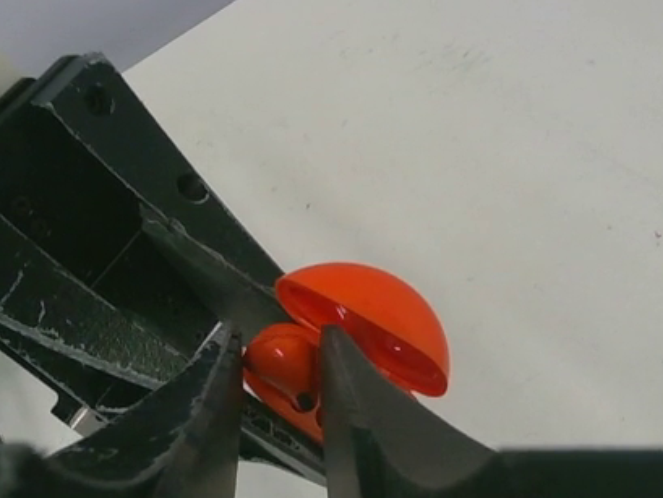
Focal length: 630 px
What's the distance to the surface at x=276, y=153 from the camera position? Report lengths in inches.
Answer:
The surface at x=276, y=153 sits about 20.6 inches away.
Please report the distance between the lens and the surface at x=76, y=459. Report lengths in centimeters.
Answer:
The camera is 7.0 centimeters from the surface at x=76, y=459.
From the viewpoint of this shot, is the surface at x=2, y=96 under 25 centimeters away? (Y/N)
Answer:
Y
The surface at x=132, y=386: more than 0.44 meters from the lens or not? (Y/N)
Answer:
N
